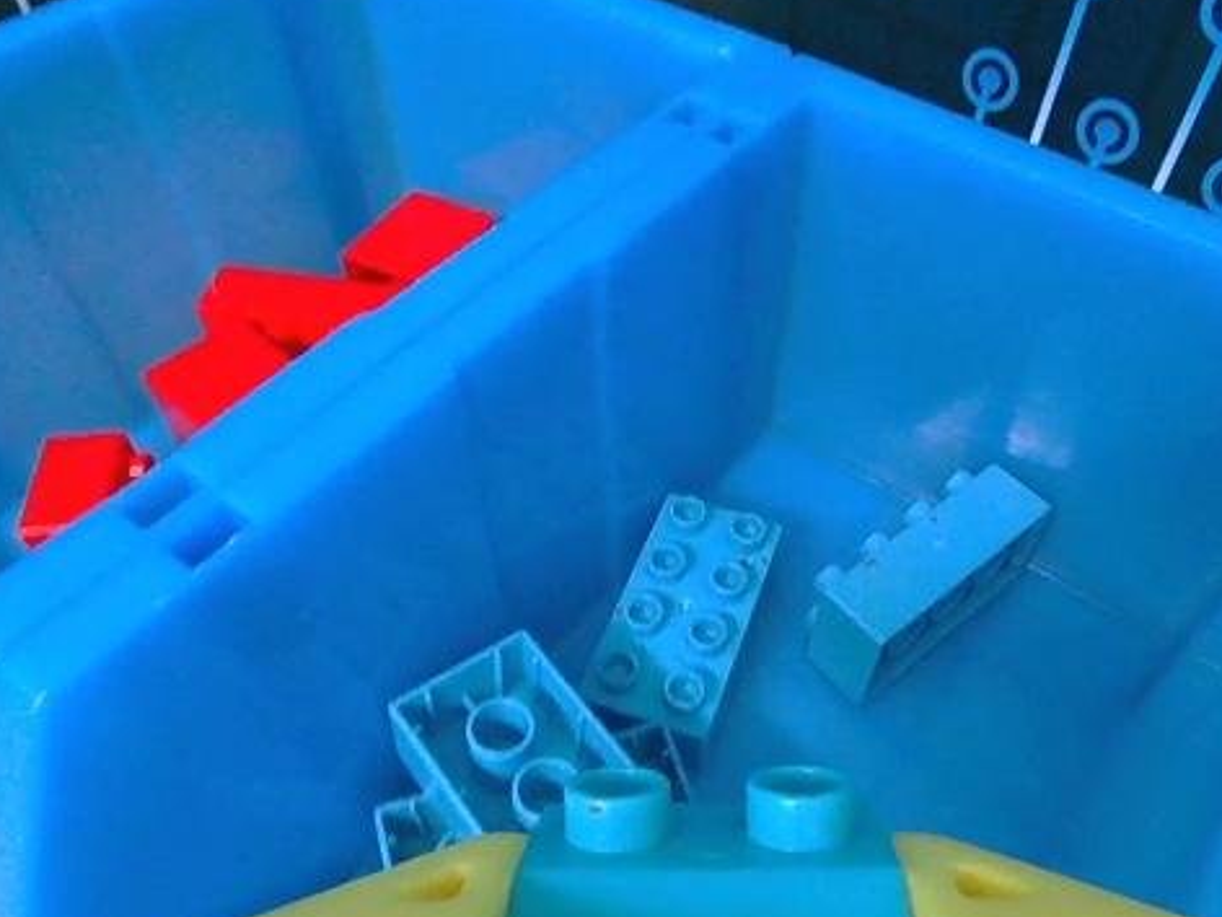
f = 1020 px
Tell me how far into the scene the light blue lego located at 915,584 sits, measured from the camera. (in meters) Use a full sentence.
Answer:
The depth of the light blue lego located at 915,584 is 0.24 m.
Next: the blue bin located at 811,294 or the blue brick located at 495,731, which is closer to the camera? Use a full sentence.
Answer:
Depth-wise, of the blue bin located at 811,294 and the blue brick located at 495,731, the nearer is the blue brick.
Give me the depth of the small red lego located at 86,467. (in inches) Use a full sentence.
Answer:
The small red lego located at 86,467 is at a depth of 10 in.
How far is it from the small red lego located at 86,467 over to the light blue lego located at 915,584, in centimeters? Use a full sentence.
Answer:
The small red lego located at 86,467 and the light blue lego located at 915,584 are 21 cm apart.
